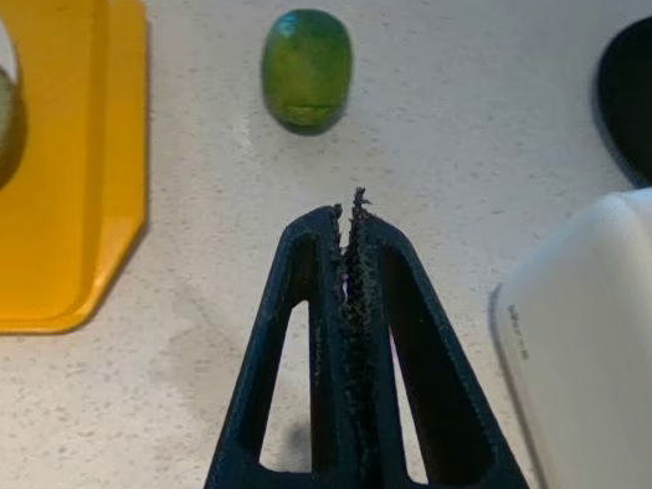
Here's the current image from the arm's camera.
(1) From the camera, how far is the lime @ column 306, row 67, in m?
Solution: 0.518 m
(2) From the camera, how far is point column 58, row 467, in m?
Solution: 0.424 m
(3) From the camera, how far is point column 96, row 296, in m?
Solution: 0.455 m
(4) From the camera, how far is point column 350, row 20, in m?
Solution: 0.622 m
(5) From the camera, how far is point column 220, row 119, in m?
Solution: 0.552 m
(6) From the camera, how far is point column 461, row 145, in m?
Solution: 0.592 m
